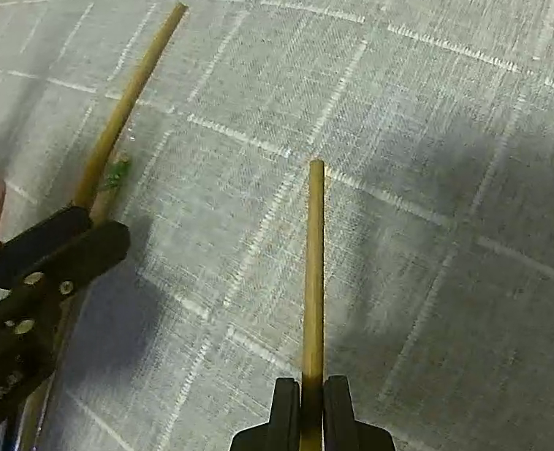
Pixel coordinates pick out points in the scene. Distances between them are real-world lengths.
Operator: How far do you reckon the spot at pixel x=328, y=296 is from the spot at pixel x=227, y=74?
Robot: 117 millimetres
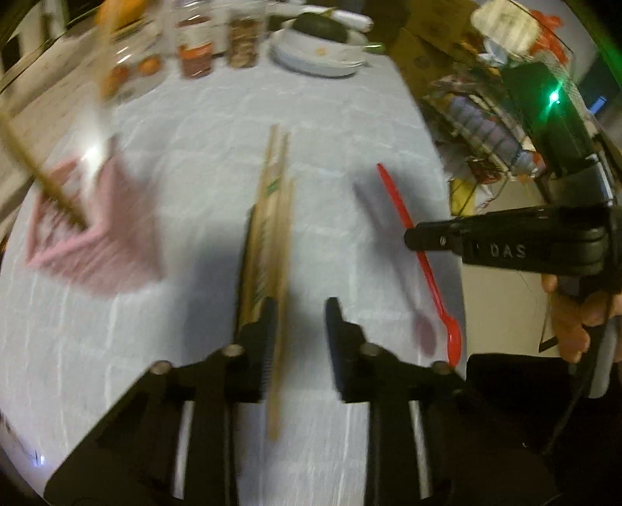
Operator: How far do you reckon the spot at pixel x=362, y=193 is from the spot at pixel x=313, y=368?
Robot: 181 millimetres
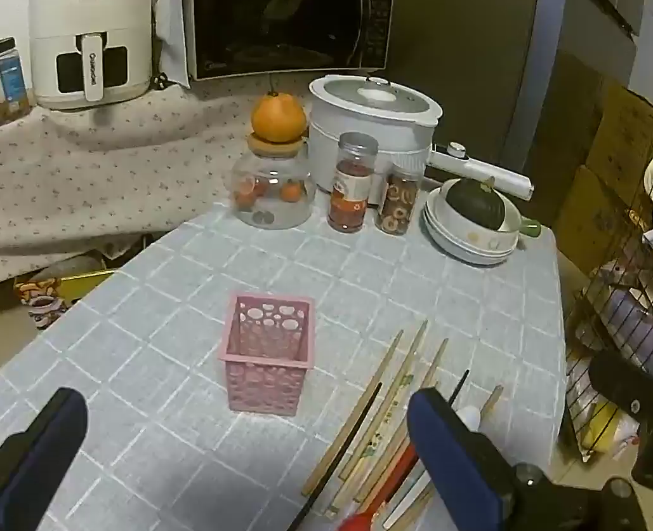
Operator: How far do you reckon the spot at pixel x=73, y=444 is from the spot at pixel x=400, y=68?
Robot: 1139 millimetres
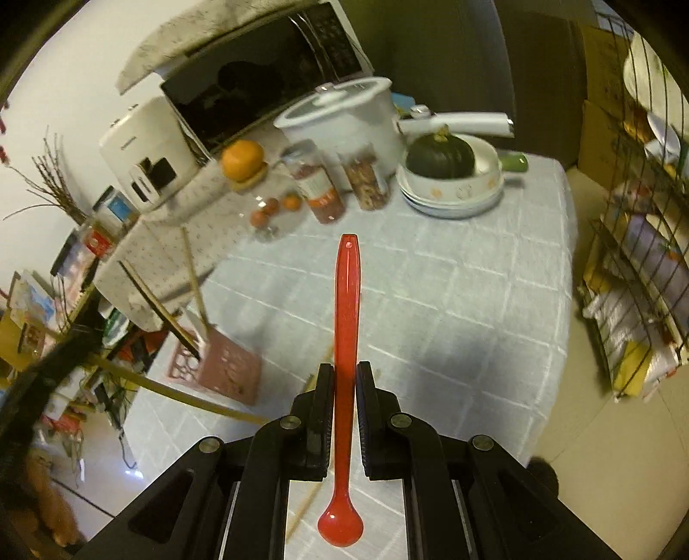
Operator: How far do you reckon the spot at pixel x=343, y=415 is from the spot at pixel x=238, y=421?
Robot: 267 millimetres
